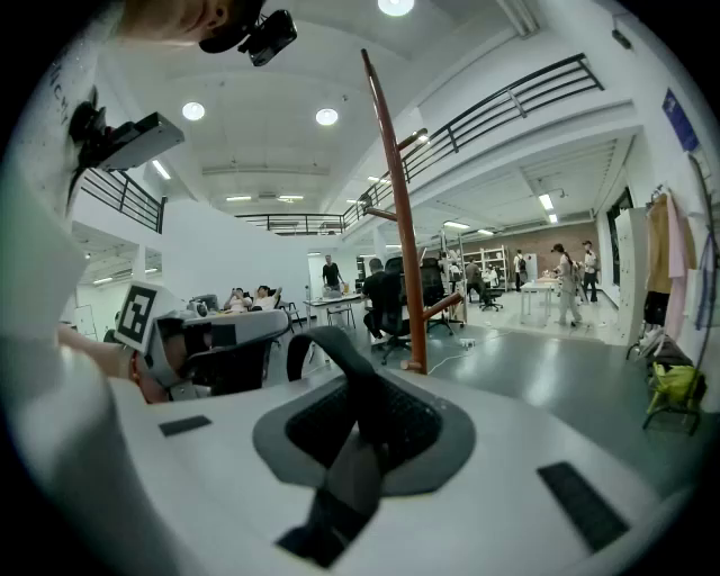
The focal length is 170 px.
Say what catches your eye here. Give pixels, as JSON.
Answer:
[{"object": "coat rack", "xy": [406, 228]}, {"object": "black strap", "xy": [338, 354]}]

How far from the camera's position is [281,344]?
2810 mm

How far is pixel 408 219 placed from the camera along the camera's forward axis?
1.161 feet

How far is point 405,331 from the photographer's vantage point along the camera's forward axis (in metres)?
1.84

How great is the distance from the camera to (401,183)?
35.3 centimetres

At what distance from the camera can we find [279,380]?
5.536 ft
